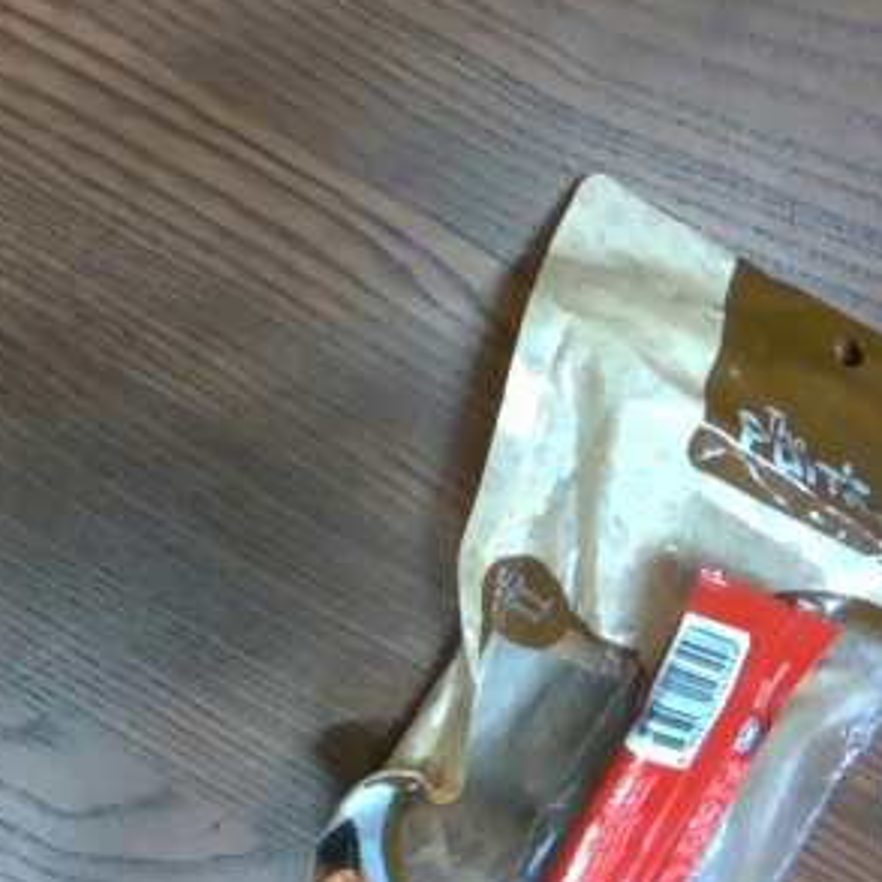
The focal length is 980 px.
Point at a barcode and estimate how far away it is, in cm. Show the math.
Location: (708, 648)
Edges: (658, 759), (722, 623)
Size in pixels = √((722 - 658)² + (759 - 623)²) = 150 px
Actual size ≈ 3.2 cm
Depth = focal length × actual size / size in pixels = 980 × 3.2 / 150 = 20.9 cm
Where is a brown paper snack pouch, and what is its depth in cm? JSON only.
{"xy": [732, 437], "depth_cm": 21.2}
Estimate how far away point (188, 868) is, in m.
0.26
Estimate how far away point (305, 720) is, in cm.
25.7
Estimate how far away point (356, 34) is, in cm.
24.0
